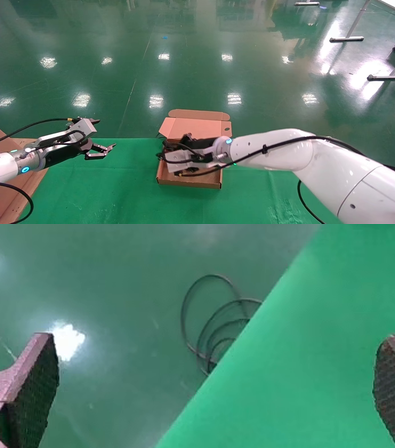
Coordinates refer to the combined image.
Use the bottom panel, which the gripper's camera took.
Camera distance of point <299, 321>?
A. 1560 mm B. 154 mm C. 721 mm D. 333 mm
D.
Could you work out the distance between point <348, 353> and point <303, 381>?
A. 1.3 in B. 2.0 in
A.
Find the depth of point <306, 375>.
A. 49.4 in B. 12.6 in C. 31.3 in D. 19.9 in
B.
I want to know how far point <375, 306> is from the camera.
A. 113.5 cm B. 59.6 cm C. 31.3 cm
C.
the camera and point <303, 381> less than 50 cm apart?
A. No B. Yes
B.
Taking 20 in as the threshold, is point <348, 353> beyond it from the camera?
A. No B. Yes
A.
